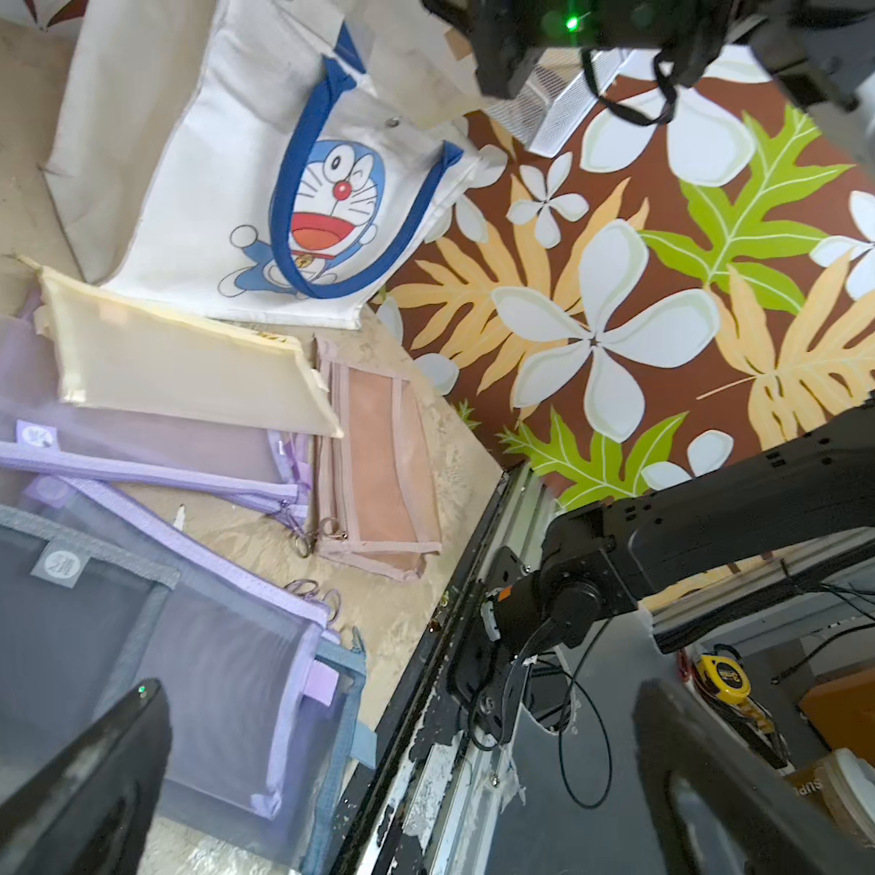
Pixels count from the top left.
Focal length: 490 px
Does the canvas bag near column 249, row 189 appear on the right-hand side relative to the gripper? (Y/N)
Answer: N
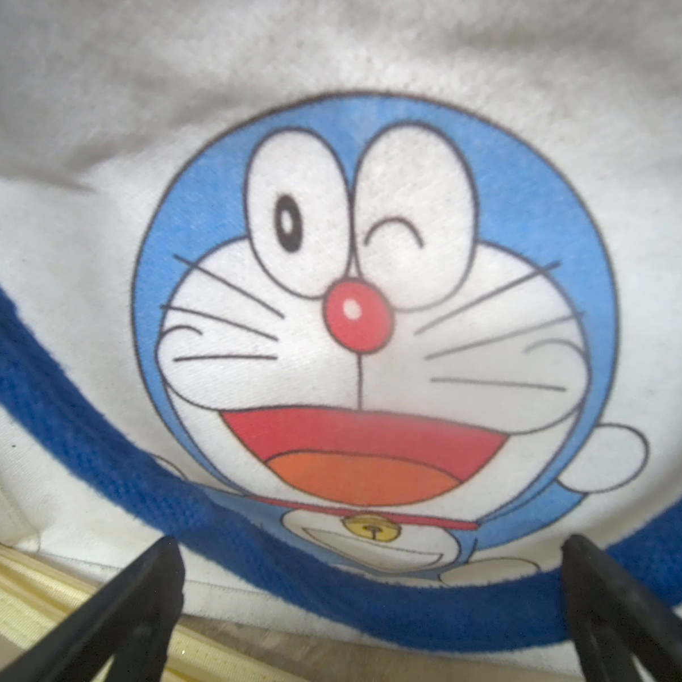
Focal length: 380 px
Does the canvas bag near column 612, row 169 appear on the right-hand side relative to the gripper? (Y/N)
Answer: Y
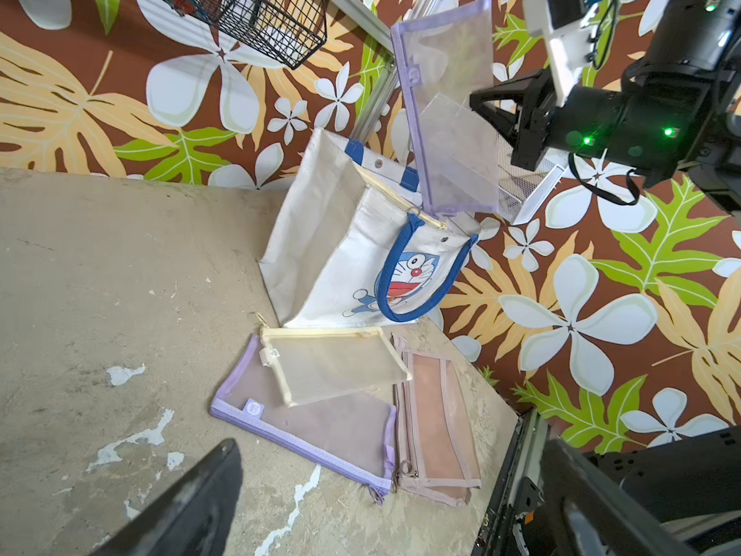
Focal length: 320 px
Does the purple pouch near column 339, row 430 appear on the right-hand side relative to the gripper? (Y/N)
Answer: N
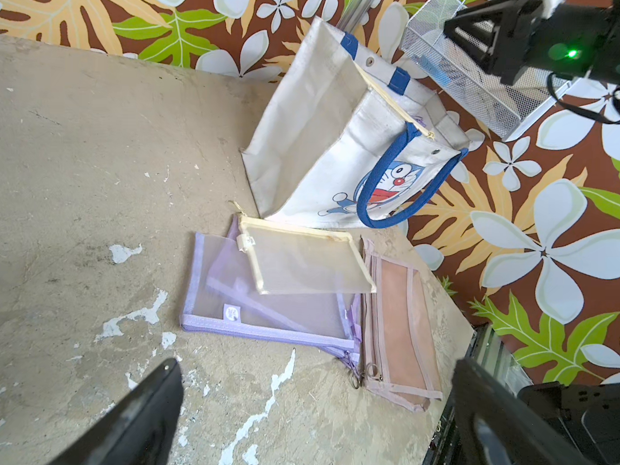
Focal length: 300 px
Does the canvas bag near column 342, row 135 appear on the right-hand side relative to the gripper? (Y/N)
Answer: Y
